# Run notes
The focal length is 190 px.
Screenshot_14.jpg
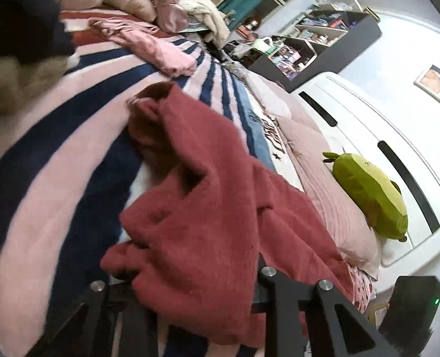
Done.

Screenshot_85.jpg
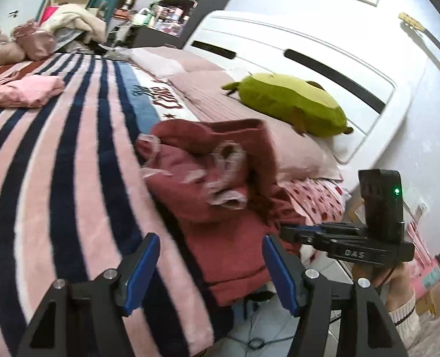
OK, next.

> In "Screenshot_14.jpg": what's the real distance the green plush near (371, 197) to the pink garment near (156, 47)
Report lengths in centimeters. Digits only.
67.8
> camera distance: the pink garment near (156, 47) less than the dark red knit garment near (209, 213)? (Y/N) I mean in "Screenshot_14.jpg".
N
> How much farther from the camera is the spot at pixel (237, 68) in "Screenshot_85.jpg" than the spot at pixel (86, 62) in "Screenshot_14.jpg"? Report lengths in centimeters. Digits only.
72.2
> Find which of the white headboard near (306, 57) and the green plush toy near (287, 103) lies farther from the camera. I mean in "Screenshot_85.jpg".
white headboard
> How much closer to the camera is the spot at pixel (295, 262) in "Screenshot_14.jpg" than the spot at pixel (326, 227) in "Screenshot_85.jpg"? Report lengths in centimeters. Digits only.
6.9
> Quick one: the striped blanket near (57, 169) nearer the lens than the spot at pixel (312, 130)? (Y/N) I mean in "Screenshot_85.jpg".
Y
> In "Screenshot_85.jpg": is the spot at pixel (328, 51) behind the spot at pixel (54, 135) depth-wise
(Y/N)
Y
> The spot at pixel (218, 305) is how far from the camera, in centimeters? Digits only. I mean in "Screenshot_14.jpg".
6.1
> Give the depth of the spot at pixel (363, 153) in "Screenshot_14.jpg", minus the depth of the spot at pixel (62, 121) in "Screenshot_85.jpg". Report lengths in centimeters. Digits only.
50.2
